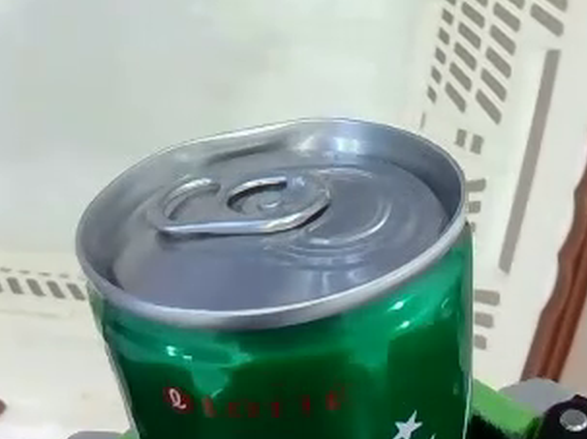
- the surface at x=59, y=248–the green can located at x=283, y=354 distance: 36.5 cm
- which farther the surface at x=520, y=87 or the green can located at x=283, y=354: the surface at x=520, y=87
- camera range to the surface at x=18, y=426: 24.2 cm
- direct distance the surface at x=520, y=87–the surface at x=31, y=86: 27.2 cm
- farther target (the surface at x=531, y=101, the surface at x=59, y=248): the surface at x=59, y=248
